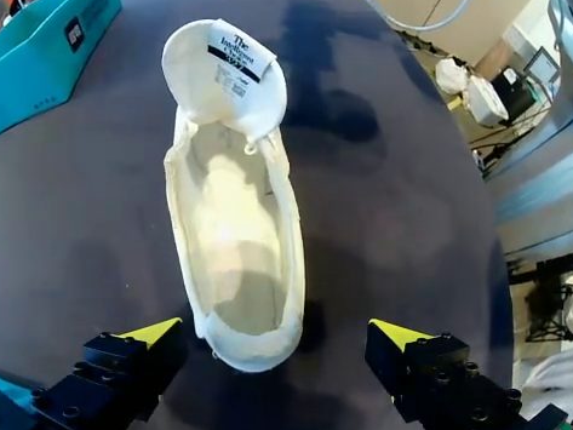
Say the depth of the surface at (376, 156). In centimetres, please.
30 cm
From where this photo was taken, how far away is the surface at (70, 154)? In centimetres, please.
23 cm
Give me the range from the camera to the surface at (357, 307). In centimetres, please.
23 cm
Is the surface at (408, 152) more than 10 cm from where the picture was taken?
yep
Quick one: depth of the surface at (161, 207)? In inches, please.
9 in
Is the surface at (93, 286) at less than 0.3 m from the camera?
yep
